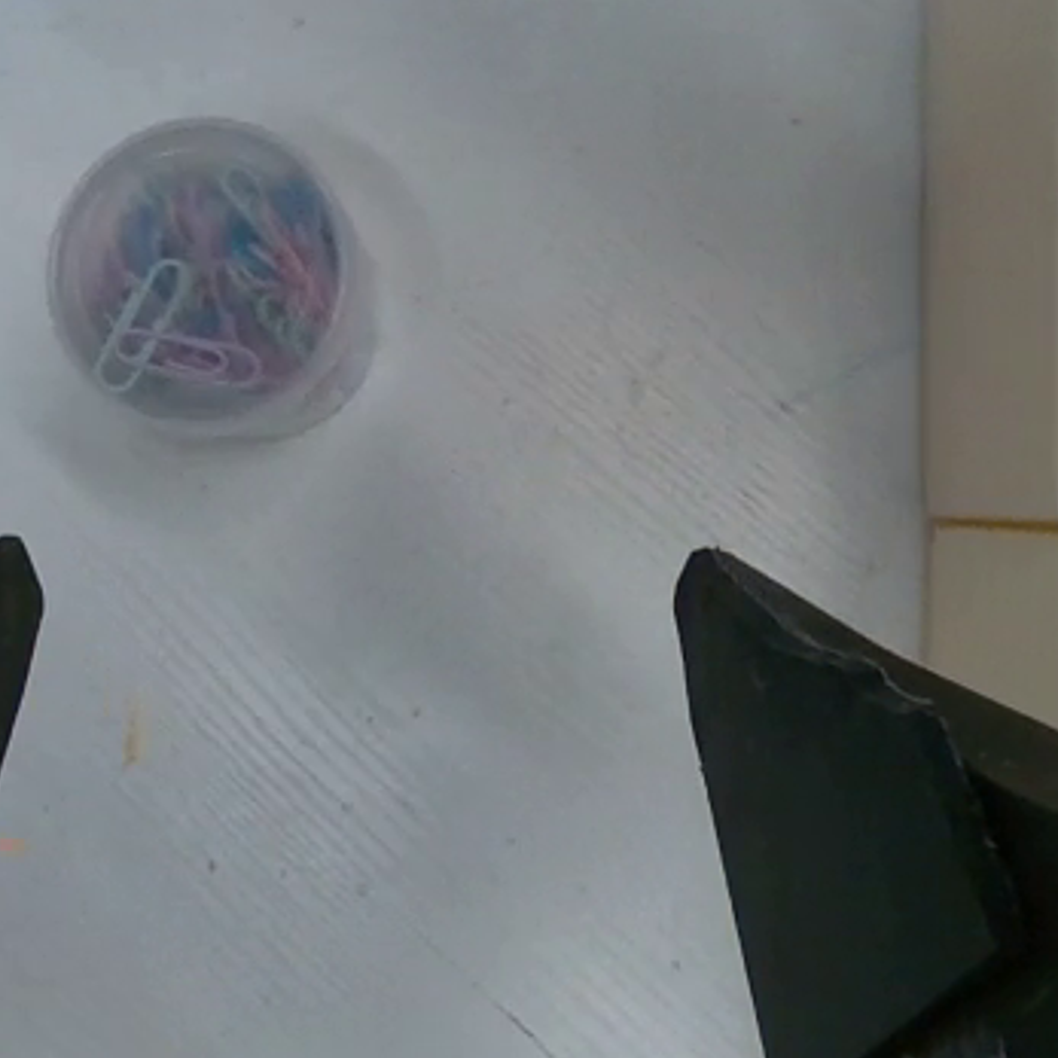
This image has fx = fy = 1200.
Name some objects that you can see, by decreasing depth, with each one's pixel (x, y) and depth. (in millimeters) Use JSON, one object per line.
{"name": "paper clip", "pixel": [181, 358], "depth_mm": 246}
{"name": "clear paper clip container", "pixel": [205, 275], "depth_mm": 245}
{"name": "paper clip", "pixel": [126, 327], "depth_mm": 240}

